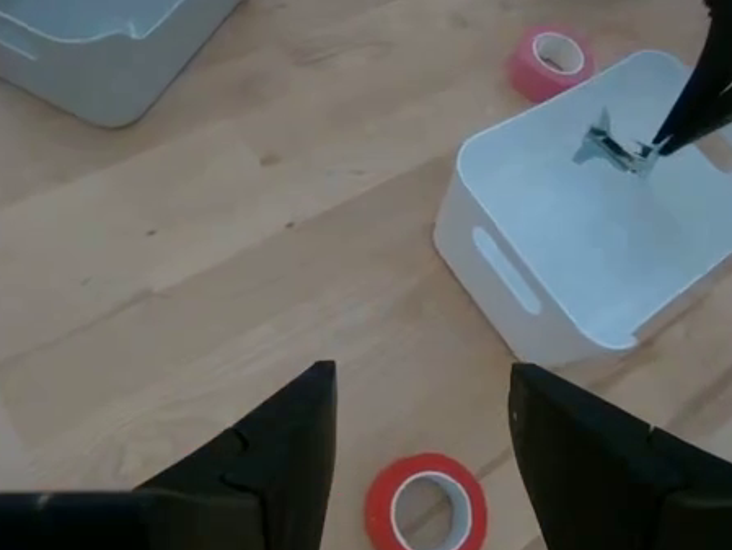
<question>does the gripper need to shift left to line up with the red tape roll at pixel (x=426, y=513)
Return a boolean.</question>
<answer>False</answer>
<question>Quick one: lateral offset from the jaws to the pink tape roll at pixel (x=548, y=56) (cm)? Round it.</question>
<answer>Right 13 cm</answer>
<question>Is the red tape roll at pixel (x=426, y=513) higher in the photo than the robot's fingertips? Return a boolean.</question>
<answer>False</answer>
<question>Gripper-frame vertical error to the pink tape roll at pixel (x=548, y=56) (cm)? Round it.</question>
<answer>Up 9 cm</answer>
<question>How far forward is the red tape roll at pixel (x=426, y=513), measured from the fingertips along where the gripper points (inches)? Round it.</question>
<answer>~5 in</answer>
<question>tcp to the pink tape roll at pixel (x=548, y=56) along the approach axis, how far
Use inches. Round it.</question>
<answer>~14 in</answer>
